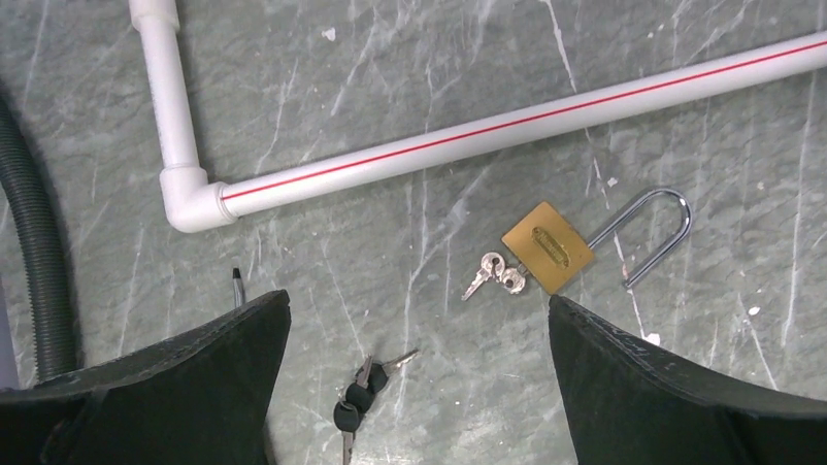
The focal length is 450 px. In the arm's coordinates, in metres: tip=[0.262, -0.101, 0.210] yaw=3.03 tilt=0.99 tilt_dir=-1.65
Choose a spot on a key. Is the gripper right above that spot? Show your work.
Key: at (490, 270)
Where the gripper would land: (441, 298)
Error right in the picture ≈ 0.037 m
Error up in the picture ≈ 0.022 m
Picture right, in the arm's axes = (cos(yaw), sin(yaw)) = (cos(3.03), sin(3.03)) = (-0.994, 0.111)
Picture up, in the arm's axes = (-sin(yaw), cos(yaw)) = (-0.111, -0.994)
Move = error right × picture right + error up × picture up = 0.037 × (-0.994, 0.111) + 0.022 × (-0.111, -0.994) = (-0.039, -0.018) m
Goal = tip + move = (0.262, -0.101) + (-0.039, -0.018) = (0.223, -0.119) m
Distance to move = √((-0.039)² + (-0.018)²) = 0.043 m
Lined up (within 0.02 m)? 0.043 ≥ 0.02, so no
